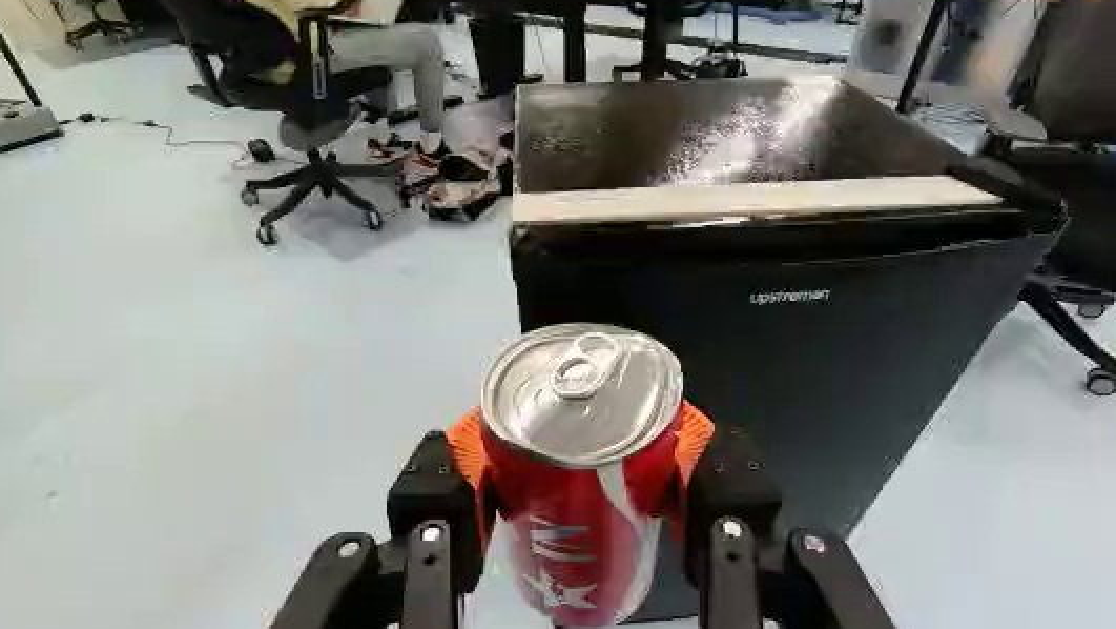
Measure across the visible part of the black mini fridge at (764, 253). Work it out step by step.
True size ≈ 60.9 cm
Edges: (532, 87), (950, 387)
Apparent size = √((950 - 532)² + (387 - 87)²) = 515 px
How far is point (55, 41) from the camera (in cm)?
452.8
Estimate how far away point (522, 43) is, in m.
3.385
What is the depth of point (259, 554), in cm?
100.1
